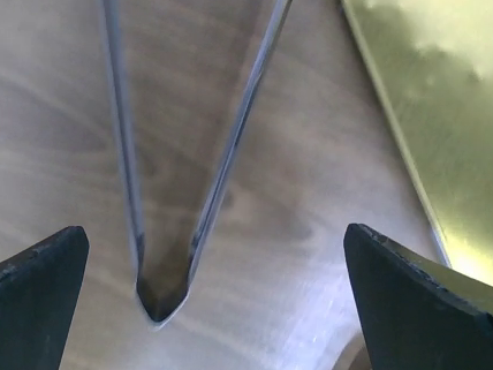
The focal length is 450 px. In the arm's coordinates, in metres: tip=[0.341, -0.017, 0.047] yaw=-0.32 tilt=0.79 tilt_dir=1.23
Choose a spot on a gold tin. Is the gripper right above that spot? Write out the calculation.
Gold tin: pixel (464, 1)
Where the gripper would land: (213, 219)
Offset right in the picture: about 0.100 m
Offset up in the picture: about 0.086 m
Picture right, in the arm's axes = (cos(yaw), sin(yaw)) = (cos(-0.32), sin(-0.32)) = (0.949, -0.315)
Picture up, in the arm's axes = (-sin(yaw), cos(yaw)) = (0.315, 0.949)
Move = offset right * picture right + offset up * picture up = 0.100 * (0.949, -0.315) + 0.086 * (0.315, 0.949) = (0.122, 0.050) m
Goal = tip + move = (0.341, -0.017) + (0.122, 0.050) = (0.463, 0.033) m
Length of the move = sqrt(0.122^2 + 0.050^2) = 0.132 m
Lined up (within 0.02 m)? 0.132 >= 0.02, so no
